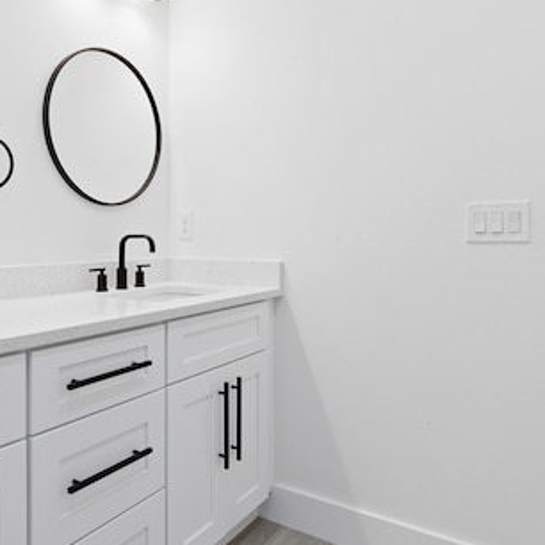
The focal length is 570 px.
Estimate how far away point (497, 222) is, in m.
1.691
